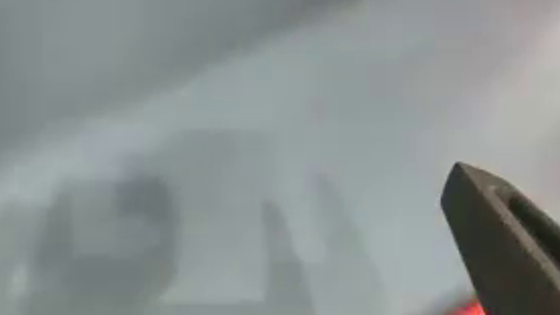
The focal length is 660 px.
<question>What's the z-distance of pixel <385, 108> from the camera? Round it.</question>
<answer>It's roughly 30 centimetres from the lens.</answer>
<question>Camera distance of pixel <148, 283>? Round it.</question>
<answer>25 centimetres.</answer>
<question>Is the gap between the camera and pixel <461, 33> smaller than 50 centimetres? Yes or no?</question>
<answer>Yes.</answer>
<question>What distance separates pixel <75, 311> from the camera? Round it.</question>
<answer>I'd say 24 centimetres.</answer>
